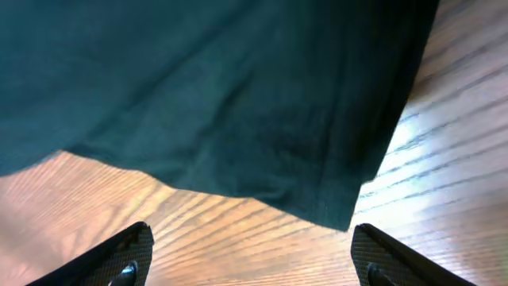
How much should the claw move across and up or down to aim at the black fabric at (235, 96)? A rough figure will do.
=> 1cm to the left, 4cm up
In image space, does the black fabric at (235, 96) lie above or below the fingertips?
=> above
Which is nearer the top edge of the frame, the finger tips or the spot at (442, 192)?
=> the spot at (442, 192)
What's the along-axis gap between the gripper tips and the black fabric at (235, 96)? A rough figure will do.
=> about 4cm
